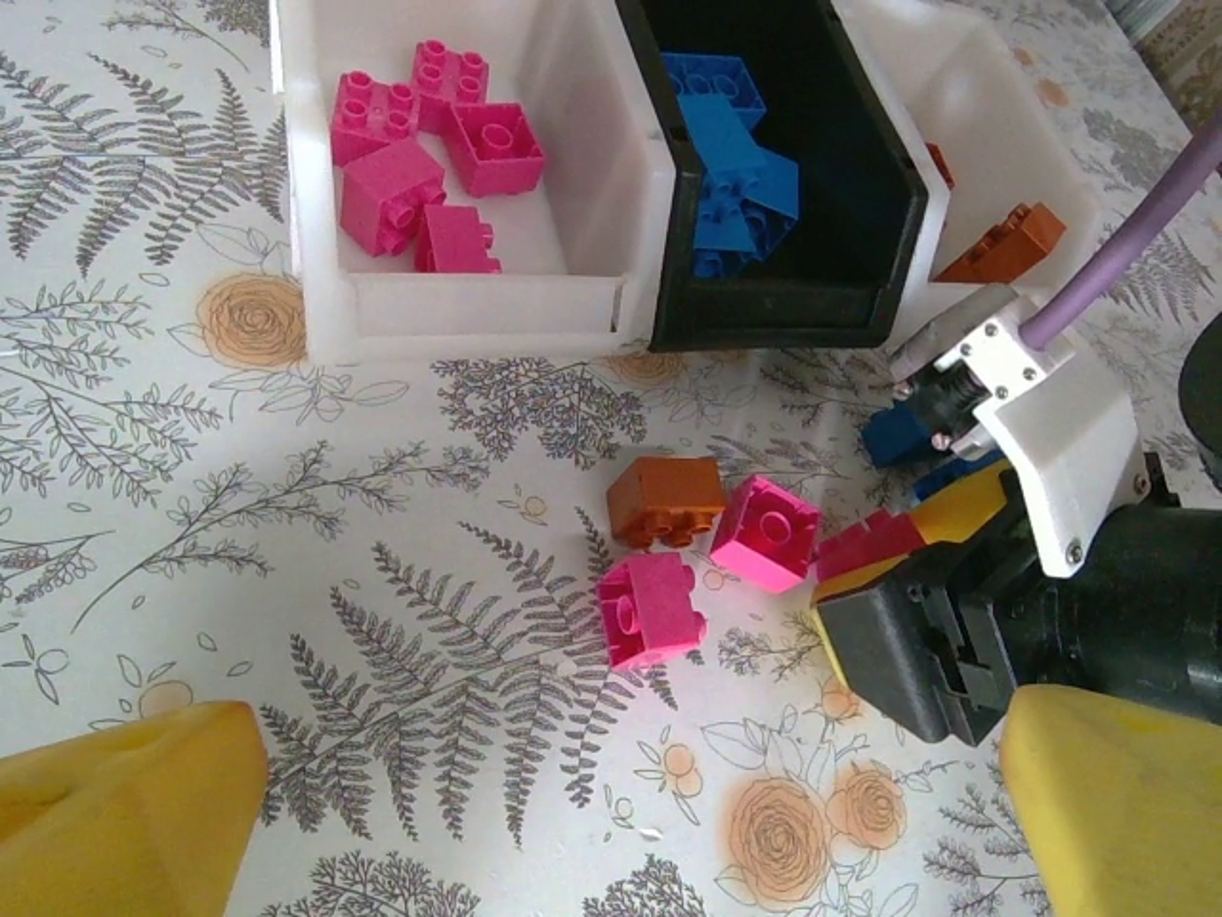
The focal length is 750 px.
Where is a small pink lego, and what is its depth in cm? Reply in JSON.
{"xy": [652, 625], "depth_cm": 23.1}
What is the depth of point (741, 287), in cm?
28.9
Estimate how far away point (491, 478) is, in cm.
26.7
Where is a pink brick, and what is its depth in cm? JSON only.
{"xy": [392, 182], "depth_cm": 26.8}
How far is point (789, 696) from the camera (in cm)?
27.4
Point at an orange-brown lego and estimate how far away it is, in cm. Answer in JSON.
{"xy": [669, 497], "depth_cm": 25.4}
